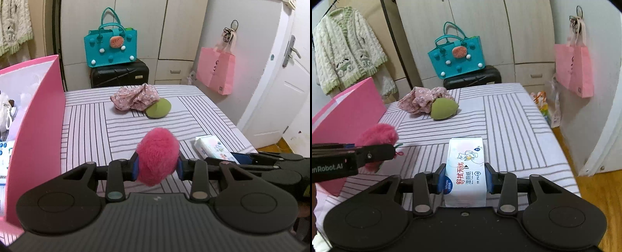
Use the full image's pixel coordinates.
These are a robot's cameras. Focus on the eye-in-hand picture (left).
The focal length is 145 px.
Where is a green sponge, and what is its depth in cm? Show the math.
Location: (158, 110)
Opposite edges: (148, 118), (169, 102)
Size in pixels = √((169 − 148)² + (118 − 102)²) = 26 px
Real size ≈ 5.4 cm
Depth = focal length × real size / size in pixels = 145 × 5.4 / 26 = 30.1 cm
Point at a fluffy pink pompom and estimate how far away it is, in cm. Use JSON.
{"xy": [158, 155], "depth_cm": 12.9}
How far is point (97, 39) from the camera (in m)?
0.641
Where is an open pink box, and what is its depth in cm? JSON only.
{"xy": [36, 123], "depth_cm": 11.3}
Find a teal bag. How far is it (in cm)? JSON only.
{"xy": [111, 48], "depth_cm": 71.5}
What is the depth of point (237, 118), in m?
0.815
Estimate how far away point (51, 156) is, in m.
0.142
